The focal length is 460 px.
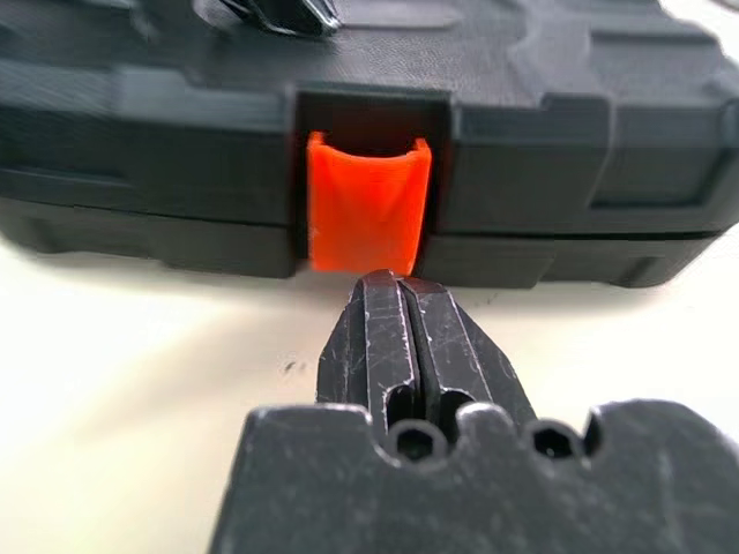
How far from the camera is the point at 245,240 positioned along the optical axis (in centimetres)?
11.9

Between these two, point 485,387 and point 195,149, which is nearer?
point 485,387

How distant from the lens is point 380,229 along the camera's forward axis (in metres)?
0.11

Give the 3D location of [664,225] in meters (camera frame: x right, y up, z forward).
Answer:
(0.077, 0.012, 0.118)

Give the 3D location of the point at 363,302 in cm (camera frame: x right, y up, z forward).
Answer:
(-0.1, -0.5, 7.9)

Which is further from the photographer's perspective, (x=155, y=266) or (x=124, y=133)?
(x=155, y=266)

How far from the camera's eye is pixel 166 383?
0.11m

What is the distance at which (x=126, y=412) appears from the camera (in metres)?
0.10

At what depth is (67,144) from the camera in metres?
0.10

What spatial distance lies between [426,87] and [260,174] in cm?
4.2

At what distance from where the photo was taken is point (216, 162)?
0.332ft

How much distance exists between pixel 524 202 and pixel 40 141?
113 mm

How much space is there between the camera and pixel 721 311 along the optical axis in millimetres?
138

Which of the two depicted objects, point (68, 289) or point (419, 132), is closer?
point (419, 132)

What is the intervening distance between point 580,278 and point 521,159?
0.184 feet

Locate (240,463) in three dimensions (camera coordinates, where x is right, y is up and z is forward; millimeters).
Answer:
(-13, -19, 46)

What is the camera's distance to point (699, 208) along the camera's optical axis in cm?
11.4

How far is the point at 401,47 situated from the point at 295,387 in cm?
8.9

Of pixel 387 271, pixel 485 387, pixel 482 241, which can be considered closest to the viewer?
pixel 485 387

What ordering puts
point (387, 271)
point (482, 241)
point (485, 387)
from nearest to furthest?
point (485, 387)
point (387, 271)
point (482, 241)

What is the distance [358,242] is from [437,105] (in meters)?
0.04

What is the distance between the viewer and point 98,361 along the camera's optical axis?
111 mm

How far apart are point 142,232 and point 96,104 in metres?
0.04
